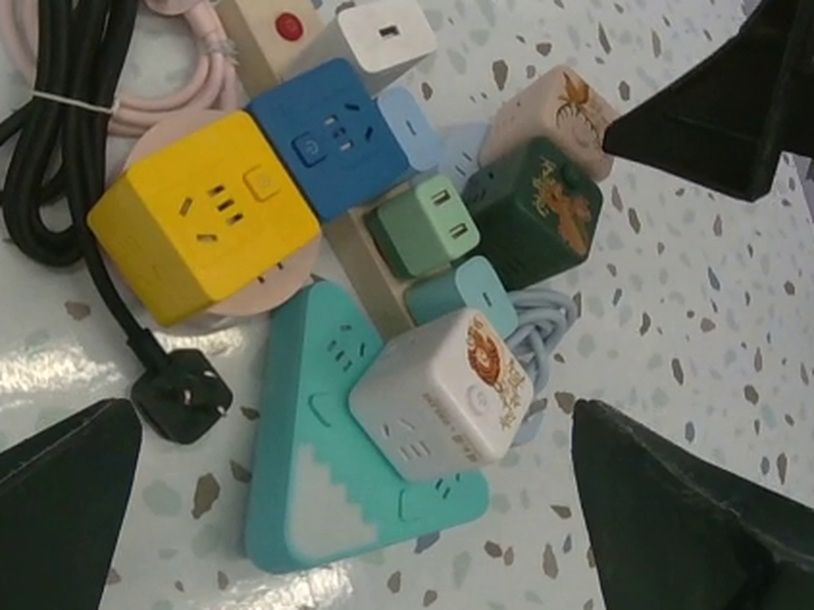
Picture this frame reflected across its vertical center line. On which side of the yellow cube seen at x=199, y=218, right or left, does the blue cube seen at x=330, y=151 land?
Left.
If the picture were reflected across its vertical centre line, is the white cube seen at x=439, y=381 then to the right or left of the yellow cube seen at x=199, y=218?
Left.
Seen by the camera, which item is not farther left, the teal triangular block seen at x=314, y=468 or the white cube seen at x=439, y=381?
The white cube.
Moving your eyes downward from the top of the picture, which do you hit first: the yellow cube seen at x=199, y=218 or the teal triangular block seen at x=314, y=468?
The yellow cube.
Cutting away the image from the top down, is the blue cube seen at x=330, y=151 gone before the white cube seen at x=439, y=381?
Yes.
